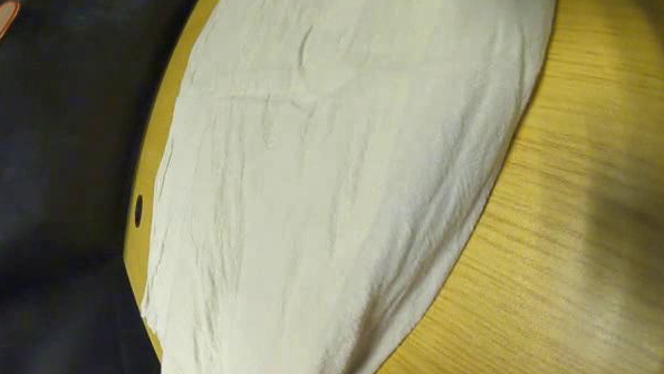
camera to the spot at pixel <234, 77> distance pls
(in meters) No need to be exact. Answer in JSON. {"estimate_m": 0.24}
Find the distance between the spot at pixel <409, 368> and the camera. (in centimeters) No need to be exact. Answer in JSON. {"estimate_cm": 10}
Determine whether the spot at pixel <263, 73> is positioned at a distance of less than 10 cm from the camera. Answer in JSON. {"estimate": false}
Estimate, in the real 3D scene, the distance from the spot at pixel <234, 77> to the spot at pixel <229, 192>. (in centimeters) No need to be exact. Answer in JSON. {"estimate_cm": 10}
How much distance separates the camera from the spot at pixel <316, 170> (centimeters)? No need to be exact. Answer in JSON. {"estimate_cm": 15}
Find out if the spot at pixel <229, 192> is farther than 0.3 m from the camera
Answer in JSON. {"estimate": false}
